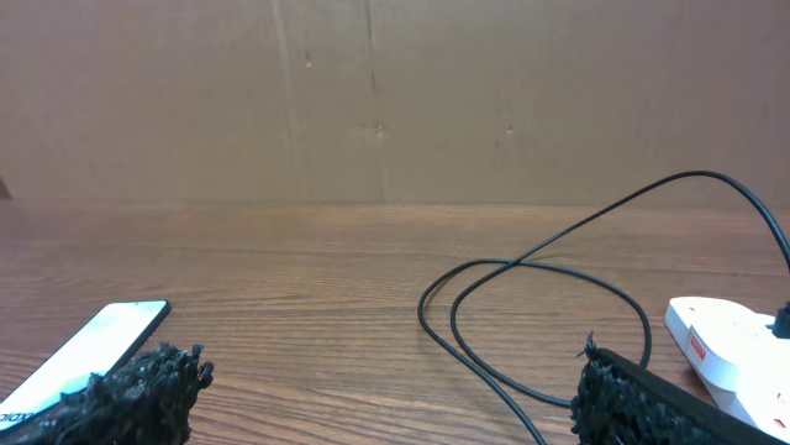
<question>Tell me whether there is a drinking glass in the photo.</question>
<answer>No, there is no drinking glass in view.</answer>
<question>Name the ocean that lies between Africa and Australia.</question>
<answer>the Indian Ocean</answer>
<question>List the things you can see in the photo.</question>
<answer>phone, black cable, white plastic device, wooden surface, gripper fingers</answer>
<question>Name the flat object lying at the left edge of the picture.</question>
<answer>a phone</answer>
<question>How far must I push the gripper forward so the fingertips line up with the point at (728,346) in centimeters? Answer in JSON.</question>
<answer>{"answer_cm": 13.6}</answer>
